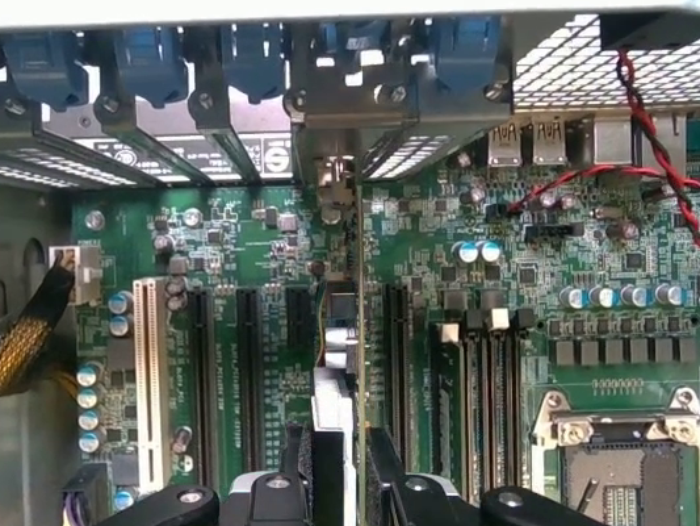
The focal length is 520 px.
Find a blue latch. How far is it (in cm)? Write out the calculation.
Location: (151, 62)
Edge pixels: (119, 73), (182, 57)
Size in the image = sqrt((182 - 119)^2 + (73 - 57)^2) = 65 px
Actual size ≈ 1.2 cm
Distance from the camera = focal length * actual size / size in the image = 520 * 1.2 / 65 = 9.6 cm
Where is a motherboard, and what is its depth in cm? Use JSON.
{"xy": [531, 254], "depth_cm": 21.9}
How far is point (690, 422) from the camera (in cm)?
21.5
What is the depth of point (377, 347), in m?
0.22
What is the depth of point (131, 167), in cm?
16.7
